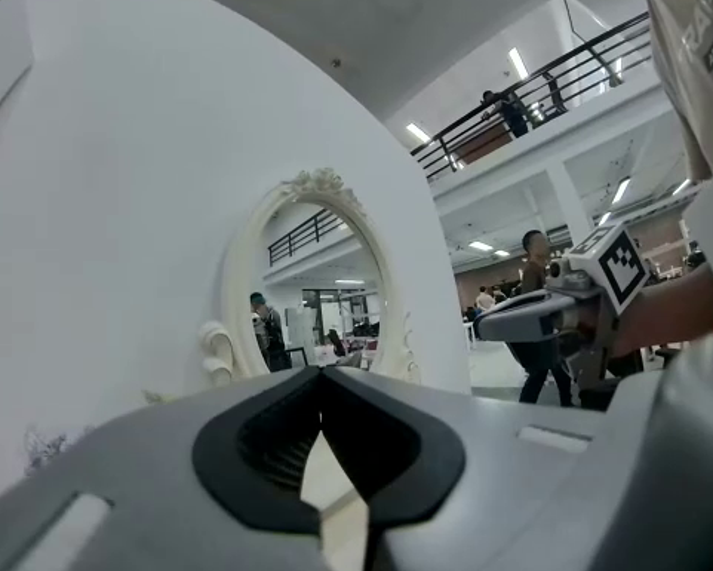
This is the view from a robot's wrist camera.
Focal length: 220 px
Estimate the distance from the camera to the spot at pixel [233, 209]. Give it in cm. 46.2
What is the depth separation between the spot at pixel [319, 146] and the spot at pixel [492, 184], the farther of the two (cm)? 200.0
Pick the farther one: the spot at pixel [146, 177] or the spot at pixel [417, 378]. spot at pixel [417, 378]
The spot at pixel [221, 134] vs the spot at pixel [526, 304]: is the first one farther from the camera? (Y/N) Y.
